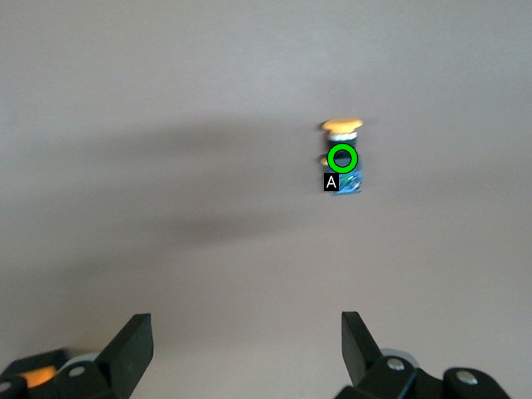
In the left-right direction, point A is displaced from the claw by 0.090 metres right.
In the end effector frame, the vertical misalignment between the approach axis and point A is 0.083 metres up.
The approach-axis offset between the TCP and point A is 0.182 metres.
